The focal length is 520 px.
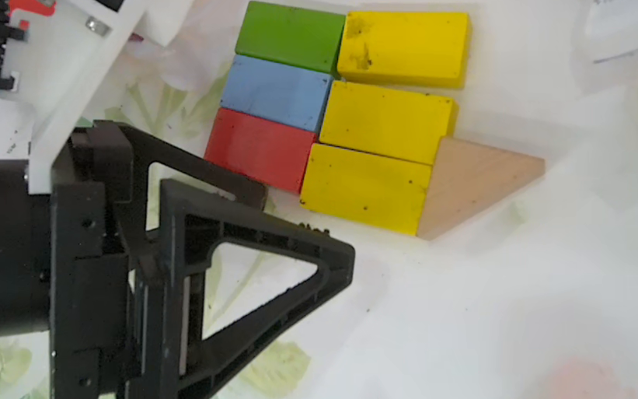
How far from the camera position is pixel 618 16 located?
0.20m

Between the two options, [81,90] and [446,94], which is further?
[446,94]

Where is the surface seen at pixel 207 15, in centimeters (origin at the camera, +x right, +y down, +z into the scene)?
(-6.9, -10.6, 31.0)

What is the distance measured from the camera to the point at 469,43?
244mm

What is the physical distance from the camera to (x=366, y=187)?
0.24 m

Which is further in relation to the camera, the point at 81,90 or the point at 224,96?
the point at 224,96

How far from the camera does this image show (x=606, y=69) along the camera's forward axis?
8.77 inches

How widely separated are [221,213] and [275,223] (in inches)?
0.88

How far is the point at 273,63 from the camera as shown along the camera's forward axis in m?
0.27

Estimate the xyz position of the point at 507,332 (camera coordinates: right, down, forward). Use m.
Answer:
(0.080, 0.051, 0.230)

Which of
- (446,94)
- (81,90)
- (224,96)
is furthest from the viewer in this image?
(224,96)

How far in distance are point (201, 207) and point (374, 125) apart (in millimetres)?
119

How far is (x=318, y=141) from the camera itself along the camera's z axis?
259 mm

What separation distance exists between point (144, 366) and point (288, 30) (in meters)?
0.18

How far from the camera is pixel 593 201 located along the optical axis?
0.22 metres

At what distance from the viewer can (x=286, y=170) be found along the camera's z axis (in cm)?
26.3

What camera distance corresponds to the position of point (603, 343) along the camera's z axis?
0.22 metres

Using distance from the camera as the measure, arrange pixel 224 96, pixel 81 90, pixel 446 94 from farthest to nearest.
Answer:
pixel 224 96, pixel 446 94, pixel 81 90

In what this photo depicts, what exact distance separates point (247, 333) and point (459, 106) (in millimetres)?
140

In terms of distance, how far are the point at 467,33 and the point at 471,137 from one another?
0.148 ft

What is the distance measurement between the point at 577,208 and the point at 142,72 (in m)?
0.26

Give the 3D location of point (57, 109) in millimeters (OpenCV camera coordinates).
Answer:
(-85, -28, 165)
